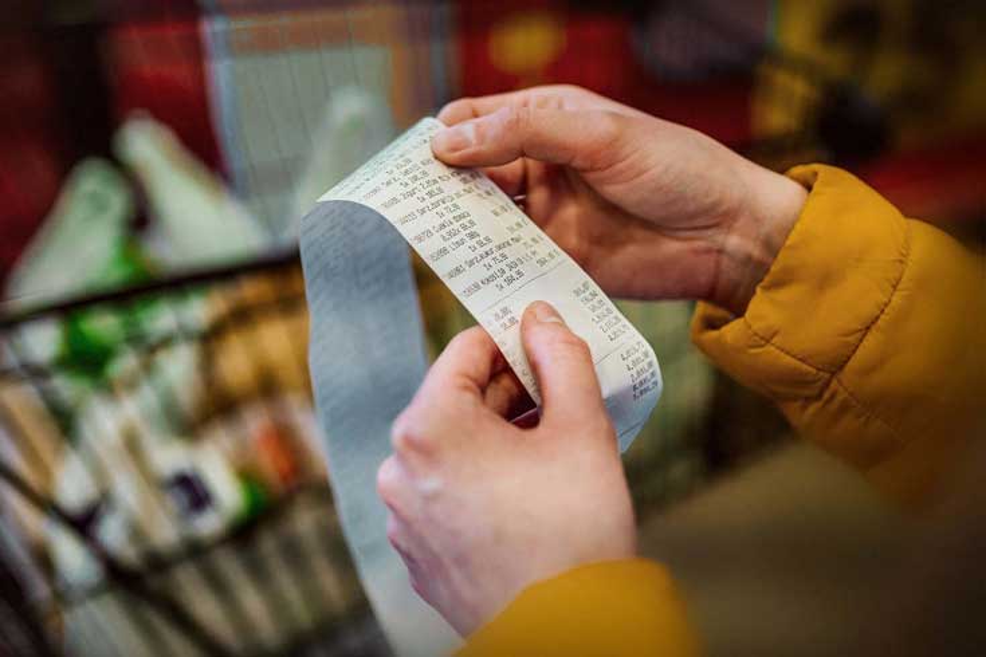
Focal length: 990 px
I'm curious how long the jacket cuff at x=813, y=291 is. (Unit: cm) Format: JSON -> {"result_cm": 11.0}
